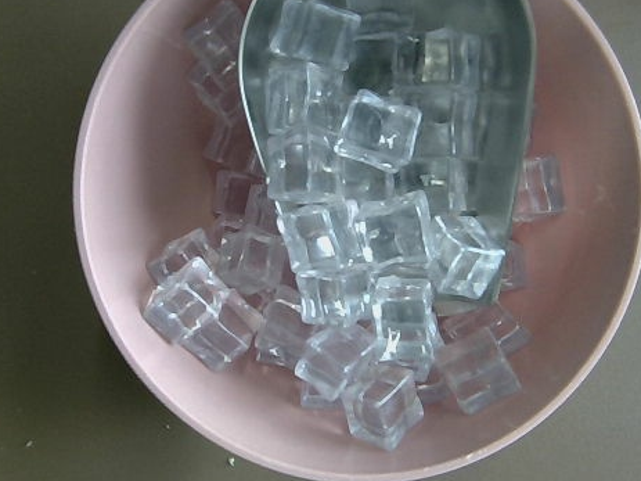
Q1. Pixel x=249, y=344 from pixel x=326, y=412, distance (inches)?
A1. approximately 1.7 inches

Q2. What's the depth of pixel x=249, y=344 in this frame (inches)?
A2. approximately 10.1 inches

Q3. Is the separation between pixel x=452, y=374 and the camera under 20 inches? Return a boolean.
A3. true

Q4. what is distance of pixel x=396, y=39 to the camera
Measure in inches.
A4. approximately 9.2 inches

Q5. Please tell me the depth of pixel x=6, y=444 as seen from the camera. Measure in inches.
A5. approximately 12.1 inches

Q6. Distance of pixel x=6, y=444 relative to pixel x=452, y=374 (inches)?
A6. approximately 8.6 inches

